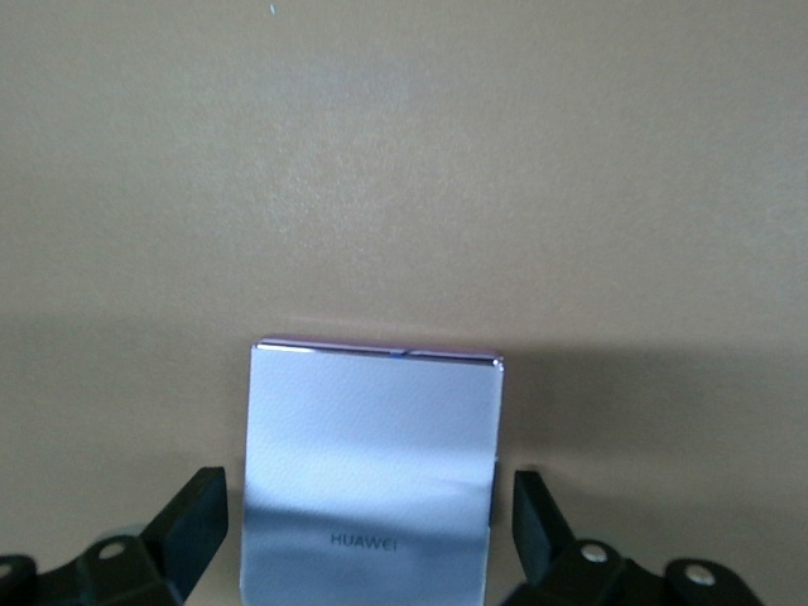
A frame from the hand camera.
**Question:** To point the jaws dead-on at the phone, how much should they move horizontally and vertically in the gripper's frame (meters)? Reply in plain English.
**Answer:** 0.000 metres left and 0.016 metres up, roughly.

